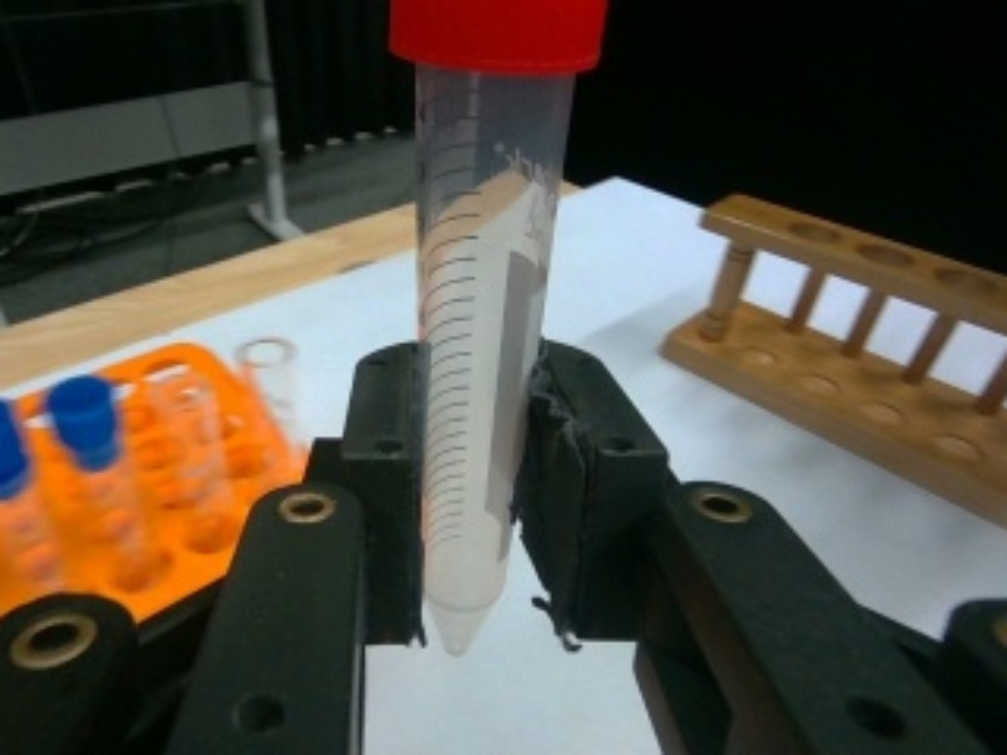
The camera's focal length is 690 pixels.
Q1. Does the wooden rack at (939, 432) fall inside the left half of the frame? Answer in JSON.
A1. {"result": "no"}

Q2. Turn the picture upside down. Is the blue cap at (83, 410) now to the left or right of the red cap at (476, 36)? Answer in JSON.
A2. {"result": "right"}

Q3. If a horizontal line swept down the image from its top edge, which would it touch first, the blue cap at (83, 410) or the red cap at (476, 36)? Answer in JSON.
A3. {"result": "the red cap"}

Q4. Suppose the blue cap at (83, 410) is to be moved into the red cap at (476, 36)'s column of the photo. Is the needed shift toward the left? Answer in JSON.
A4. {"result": "no"}

